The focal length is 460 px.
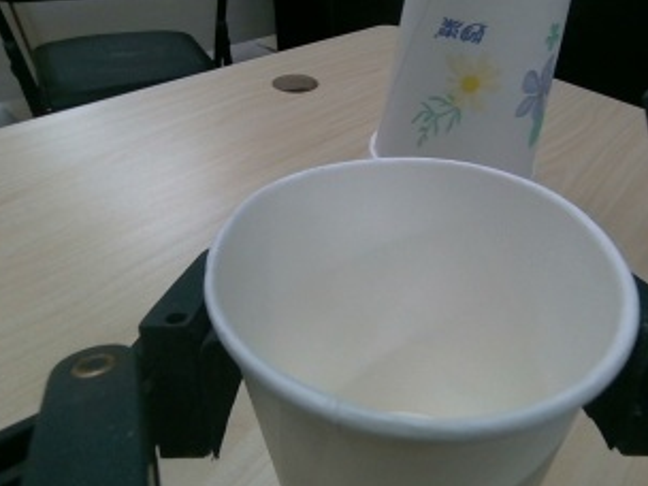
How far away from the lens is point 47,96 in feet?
3.273

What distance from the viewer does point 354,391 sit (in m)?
0.123

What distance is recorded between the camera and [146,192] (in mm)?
342

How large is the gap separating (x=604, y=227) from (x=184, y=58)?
1092mm

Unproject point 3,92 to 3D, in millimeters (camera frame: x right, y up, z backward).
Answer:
(-903, 425, -1349)

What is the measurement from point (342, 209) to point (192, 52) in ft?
4.067

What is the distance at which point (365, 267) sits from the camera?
0.350ft

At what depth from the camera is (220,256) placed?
77 mm

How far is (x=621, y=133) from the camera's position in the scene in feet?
1.409

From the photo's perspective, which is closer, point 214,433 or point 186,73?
point 214,433

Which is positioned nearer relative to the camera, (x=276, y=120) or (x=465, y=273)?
(x=465, y=273)

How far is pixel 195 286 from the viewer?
0.081 metres

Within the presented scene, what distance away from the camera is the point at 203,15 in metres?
1.628

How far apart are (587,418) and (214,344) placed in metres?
0.210

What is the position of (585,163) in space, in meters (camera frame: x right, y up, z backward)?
(0.227, 0.070, -0.388)

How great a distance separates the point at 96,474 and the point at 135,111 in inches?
17.21

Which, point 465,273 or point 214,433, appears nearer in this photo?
point 214,433

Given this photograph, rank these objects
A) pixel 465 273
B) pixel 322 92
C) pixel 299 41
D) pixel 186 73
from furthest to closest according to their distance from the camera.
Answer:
pixel 299 41, pixel 186 73, pixel 322 92, pixel 465 273

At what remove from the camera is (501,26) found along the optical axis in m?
0.139

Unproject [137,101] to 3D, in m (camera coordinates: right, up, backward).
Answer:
(-0.178, 0.136, -0.452)

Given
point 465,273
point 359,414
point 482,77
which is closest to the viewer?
point 359,414

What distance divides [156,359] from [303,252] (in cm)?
3.6

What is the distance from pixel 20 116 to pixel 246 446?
1.470m
